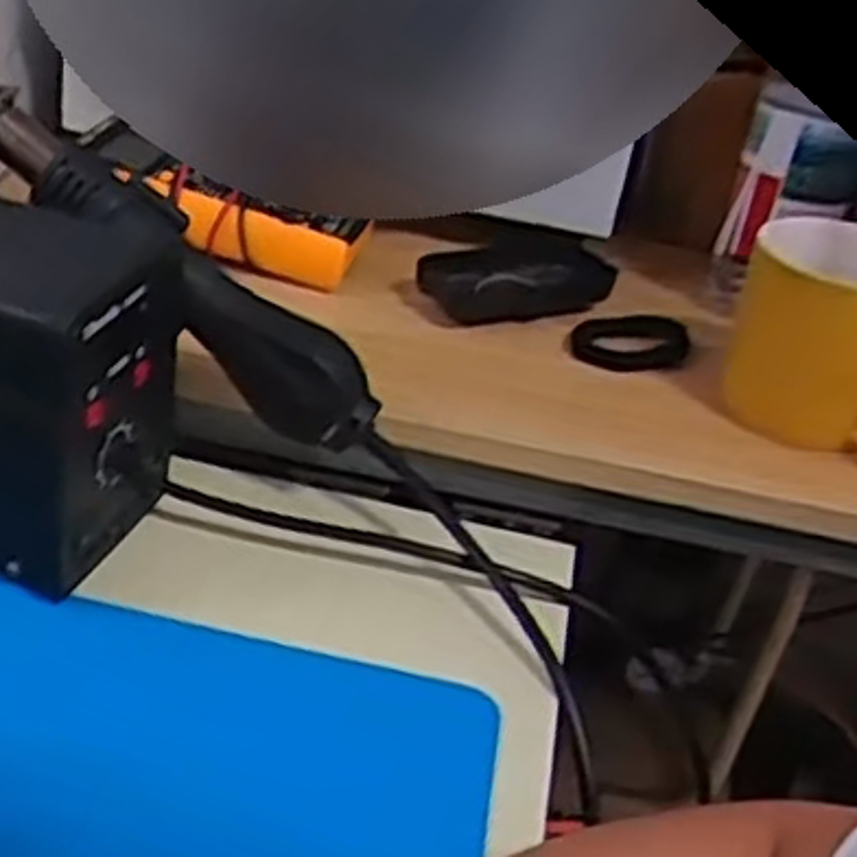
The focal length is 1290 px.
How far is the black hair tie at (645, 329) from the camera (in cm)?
70.1
